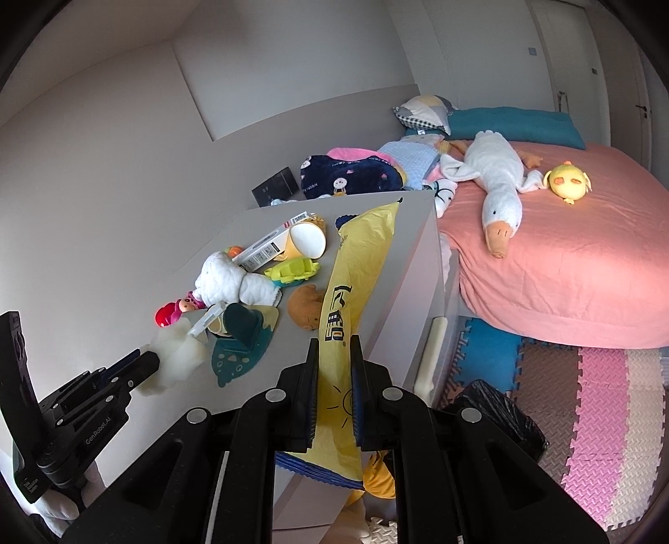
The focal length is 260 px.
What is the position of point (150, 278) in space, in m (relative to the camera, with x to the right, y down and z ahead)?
(-0.405, -0.007, 0.461)

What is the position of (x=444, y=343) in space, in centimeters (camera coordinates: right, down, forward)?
(28.2, 16.1, 60.5)

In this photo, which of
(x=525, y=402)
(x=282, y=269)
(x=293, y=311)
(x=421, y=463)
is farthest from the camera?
(x=525, y=402)

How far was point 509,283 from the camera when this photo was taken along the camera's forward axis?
68.9 centimetres

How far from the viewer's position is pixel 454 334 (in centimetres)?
83.4

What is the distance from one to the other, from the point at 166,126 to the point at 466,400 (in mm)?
1040

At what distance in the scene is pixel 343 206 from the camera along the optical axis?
0.45m

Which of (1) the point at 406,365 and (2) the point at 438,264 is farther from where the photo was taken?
(2) the point at 438,264

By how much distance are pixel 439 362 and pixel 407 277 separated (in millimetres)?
372

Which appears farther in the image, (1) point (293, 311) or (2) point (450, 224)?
(2) point (450, 224)

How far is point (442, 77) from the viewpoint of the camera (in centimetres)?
187.0

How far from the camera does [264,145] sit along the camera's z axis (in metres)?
0.68

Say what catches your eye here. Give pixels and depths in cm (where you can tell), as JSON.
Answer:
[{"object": "pink bed", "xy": [586, 258]}, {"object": "yellow wrapper", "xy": [356, 267], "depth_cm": 13.7}]

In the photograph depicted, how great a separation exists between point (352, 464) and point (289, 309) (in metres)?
0.18

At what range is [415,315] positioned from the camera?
0.35 meters

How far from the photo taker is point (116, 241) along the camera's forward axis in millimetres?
381

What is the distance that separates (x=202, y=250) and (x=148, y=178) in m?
0.22

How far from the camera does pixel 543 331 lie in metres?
0.71
